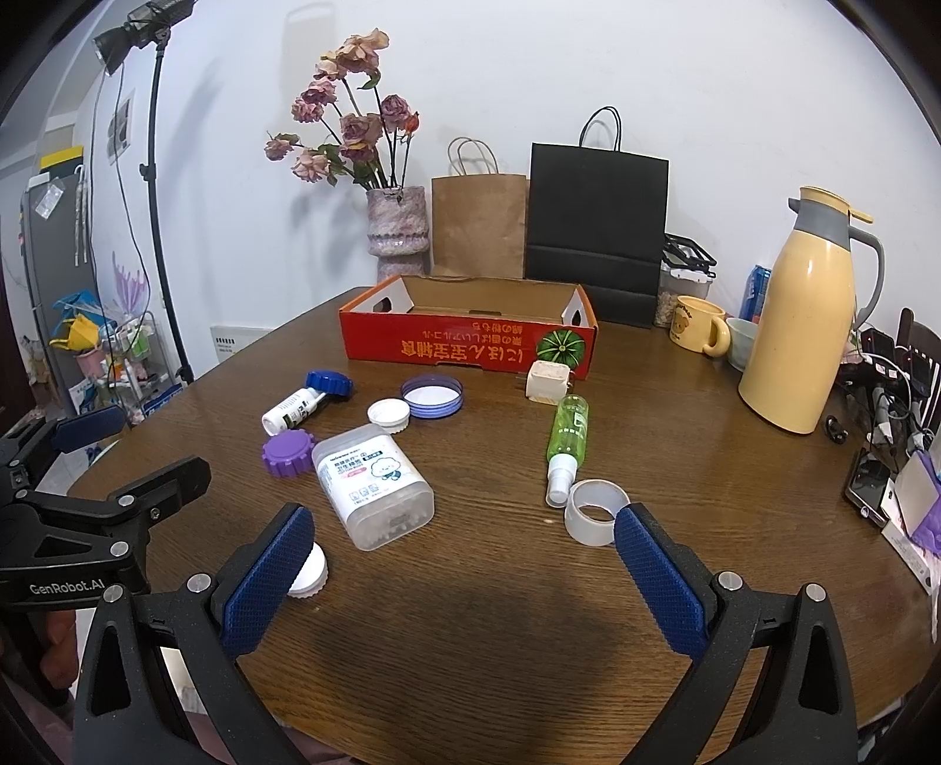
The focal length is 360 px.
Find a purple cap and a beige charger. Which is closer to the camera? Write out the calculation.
Purple cap: at (287, 451), depth ≈ 29.0 cm
Beige charger: at (548, 381), depth ≈ 37.4 cm
Depths: 29.0 < 37.4
Answer: purple cap
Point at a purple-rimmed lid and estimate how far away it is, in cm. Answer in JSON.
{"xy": [430, 397], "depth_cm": 39.1}
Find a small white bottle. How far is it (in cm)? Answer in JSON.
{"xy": [292, 410], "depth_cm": 33.4}
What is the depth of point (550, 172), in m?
0.538
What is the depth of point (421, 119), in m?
0.621
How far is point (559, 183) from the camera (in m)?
0.542
